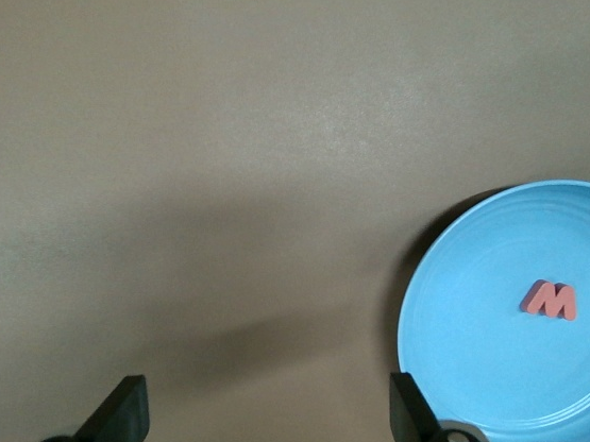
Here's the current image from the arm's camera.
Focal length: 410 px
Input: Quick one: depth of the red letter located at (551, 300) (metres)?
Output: I'd say 0.273m.
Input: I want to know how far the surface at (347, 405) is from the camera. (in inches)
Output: About 11.4in.
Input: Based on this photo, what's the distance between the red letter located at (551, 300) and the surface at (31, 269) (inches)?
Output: 13.7in or so.
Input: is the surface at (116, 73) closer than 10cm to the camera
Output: No.
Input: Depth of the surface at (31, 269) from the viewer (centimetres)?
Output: It's 26.9cm away.
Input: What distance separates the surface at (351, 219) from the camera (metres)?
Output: It's about 0.274m away.
